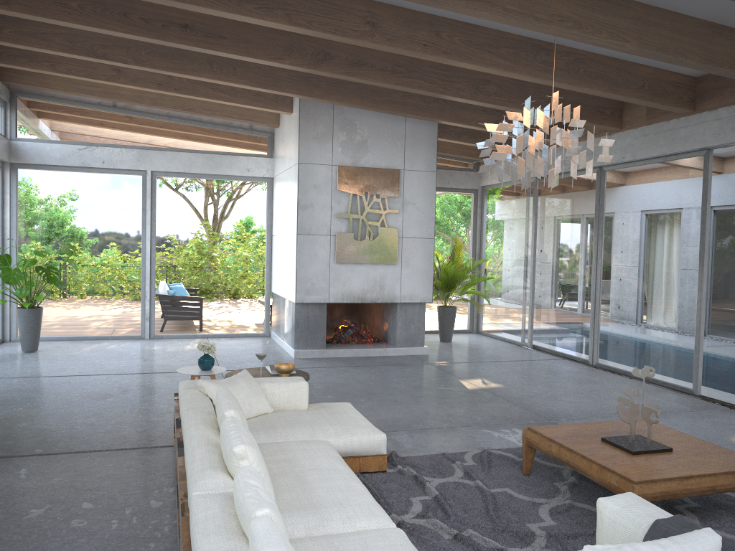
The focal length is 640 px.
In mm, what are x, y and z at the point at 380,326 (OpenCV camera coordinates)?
(199, 800, 10068)

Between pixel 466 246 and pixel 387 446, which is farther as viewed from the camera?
pixel 466 246

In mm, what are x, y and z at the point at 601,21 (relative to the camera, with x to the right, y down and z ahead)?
(1909, -2073, 5186)

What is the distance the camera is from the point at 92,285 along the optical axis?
994cm

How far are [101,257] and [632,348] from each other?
7.86 m

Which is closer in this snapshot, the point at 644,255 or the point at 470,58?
the point at 470,58

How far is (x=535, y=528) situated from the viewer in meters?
3.58

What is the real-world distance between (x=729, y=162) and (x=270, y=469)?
37.4 ft

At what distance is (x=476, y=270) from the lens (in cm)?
1187

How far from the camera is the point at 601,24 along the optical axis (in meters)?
5.19

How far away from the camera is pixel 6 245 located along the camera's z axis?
9.50 meters

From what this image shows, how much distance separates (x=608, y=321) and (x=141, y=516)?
6.72m

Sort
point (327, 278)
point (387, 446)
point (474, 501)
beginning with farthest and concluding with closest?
point (327, 278)
point (387, 446)
point (474, 501)

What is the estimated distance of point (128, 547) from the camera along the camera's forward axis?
3.25 meters

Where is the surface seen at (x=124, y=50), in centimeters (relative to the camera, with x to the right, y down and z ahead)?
(-281, -260, 737)

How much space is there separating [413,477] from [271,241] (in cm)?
700

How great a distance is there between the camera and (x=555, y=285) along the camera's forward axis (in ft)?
31.8

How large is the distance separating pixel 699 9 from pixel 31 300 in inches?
332

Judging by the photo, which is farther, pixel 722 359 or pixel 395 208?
pixel 722 359

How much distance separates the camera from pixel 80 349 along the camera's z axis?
9.09 meters

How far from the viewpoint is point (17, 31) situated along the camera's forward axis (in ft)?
23.1

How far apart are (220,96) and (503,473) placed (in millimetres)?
6497

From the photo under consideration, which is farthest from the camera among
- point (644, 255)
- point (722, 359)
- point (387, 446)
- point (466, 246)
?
point (466, 246)
